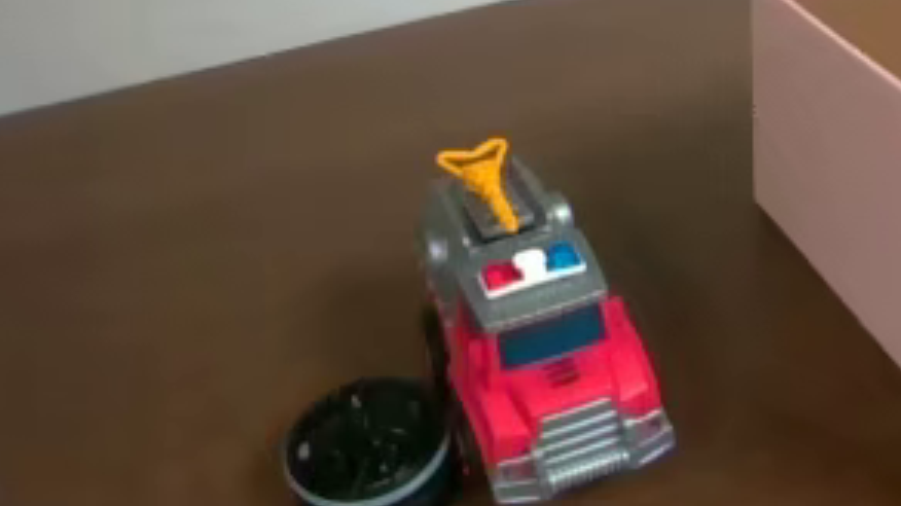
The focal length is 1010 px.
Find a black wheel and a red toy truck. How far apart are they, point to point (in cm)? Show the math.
Black wheel: at (371, 458), depth ≈ 30.3 cm
Red toy truck: at (529, 347), depth ≈ 28.6 cm
Difference across the image ≈ 6.0 cm
Depth difference = 30.3 - 28.6 = 1.7 cm
Straight-line distance = √(difference across the image² + depth difference²) = √(6.0² + 1.7²) = 6.2 cm
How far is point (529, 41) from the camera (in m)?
0.587
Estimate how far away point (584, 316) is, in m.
0.286
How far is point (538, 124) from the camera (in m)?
0.498
